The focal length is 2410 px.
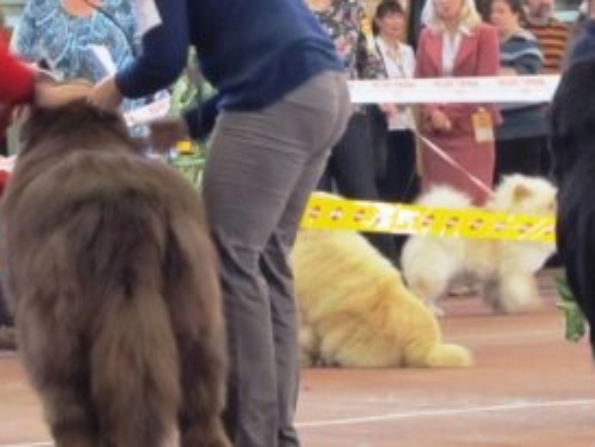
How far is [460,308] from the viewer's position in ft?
38.9

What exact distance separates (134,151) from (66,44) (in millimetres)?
2401

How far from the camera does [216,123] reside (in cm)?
588

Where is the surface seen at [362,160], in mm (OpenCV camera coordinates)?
(306, -296, 11267)

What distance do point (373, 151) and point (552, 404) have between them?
4690mm

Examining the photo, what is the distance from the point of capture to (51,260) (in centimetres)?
539

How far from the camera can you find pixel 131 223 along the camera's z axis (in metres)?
5.36

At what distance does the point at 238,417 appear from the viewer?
593 cm

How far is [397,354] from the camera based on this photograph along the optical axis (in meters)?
8.85

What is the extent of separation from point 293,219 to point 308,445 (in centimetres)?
76

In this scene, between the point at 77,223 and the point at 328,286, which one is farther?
the point at 328,286

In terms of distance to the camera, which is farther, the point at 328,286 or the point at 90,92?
the point at 328,286

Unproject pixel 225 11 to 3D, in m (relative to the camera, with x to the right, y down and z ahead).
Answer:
(-0.17, -0.51, 5.77)

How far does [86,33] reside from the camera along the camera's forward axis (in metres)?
8.15

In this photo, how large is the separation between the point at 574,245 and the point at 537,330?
482 centimetres

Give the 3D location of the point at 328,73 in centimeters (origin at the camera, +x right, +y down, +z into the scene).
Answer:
(7, -37, 586)

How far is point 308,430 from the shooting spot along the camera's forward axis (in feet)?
22.7

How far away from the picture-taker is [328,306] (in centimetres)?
891

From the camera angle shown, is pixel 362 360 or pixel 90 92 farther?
pixel 362 360

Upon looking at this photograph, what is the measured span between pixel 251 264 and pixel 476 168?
691 cm

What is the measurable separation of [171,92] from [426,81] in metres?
2.32
